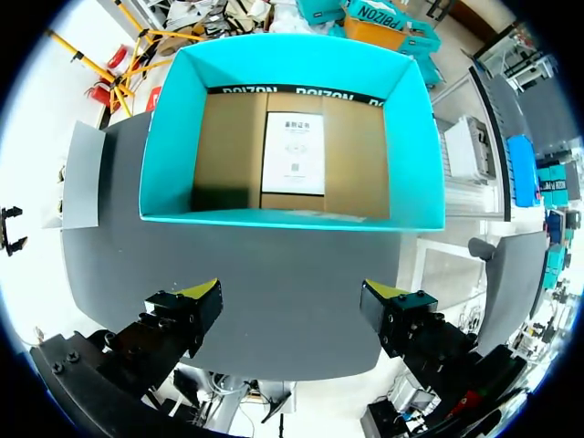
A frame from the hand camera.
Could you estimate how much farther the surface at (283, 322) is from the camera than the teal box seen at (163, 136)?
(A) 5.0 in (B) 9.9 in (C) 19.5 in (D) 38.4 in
A
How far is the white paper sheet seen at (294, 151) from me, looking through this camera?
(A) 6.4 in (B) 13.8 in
B
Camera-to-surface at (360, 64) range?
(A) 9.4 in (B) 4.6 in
A
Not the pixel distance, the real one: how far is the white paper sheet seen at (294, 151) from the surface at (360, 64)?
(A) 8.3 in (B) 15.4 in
A
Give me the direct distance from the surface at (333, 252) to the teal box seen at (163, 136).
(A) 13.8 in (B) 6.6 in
A
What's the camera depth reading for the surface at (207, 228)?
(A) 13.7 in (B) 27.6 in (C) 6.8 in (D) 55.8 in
A
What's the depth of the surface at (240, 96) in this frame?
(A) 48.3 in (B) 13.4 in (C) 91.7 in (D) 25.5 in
B
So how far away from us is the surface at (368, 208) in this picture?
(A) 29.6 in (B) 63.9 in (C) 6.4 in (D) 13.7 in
D
